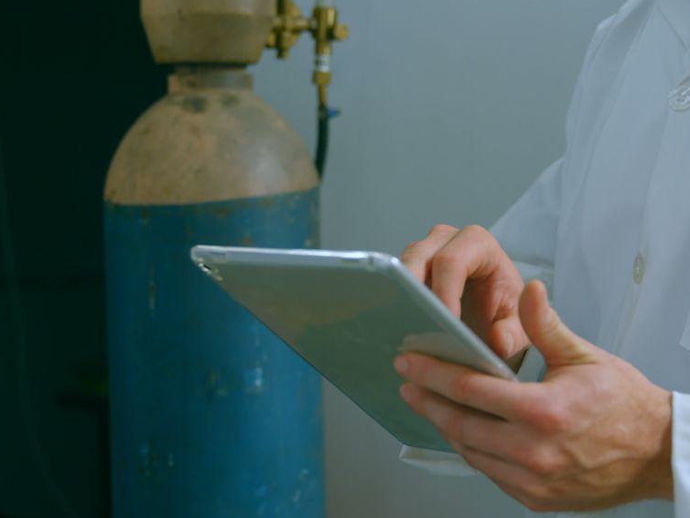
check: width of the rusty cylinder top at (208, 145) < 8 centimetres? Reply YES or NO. NO
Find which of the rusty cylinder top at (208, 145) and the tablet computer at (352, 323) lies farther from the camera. the rusty cylinder top
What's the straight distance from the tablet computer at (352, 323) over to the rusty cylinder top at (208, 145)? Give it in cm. 62.9 centimetres
